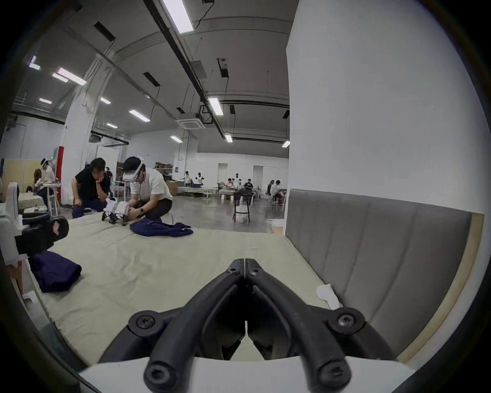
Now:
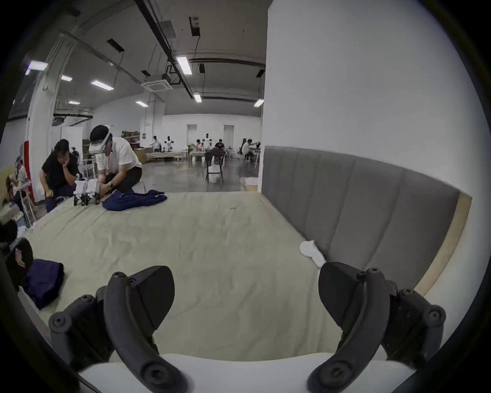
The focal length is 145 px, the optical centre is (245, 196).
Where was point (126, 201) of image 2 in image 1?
[153, 229]
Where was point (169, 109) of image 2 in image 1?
[202, 147]
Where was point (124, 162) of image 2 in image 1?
[156, 192]
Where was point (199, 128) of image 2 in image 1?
[229, 167]
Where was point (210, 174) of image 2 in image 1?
[237, 213]
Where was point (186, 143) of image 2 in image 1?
[216, 181]
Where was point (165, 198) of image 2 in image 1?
[191, 232]
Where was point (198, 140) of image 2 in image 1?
[229, 179]
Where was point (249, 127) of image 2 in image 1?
[277, 168]
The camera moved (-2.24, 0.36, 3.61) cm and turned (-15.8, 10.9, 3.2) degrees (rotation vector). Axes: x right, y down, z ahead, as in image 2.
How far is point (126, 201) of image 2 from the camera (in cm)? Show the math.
In image 1: (153, 229)
Lens distortion: too large to triangulate
Depth by eye: about 72.8 cm
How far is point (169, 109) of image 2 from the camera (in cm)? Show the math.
In image 1: (202, 147)
Lens distortion: too large to triangulate
Depth by eye: about 624.5 cm
